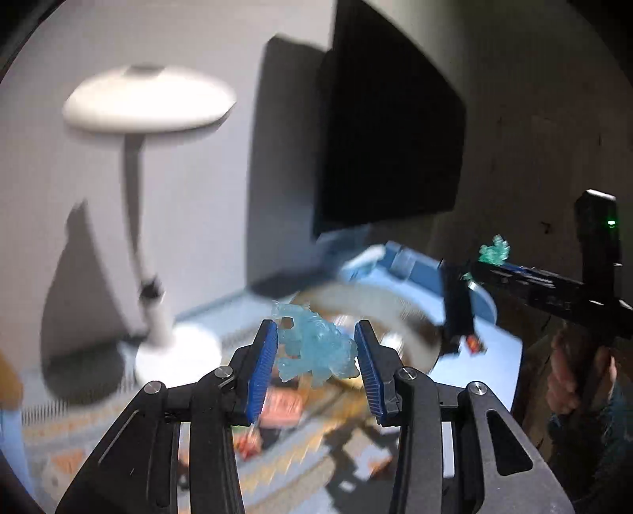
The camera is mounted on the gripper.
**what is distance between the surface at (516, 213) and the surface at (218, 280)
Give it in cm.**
It's about 244.3 centimetres.

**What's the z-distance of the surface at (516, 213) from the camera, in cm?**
Looks like 164.3 centimetres.

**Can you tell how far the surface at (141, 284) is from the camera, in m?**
Somewhere near 0.286 metres.

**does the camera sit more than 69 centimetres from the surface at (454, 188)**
yes

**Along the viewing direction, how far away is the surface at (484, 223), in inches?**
Somewhere near 73.5 inches.

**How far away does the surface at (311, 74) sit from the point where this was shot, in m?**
0.395 metres, roughly.

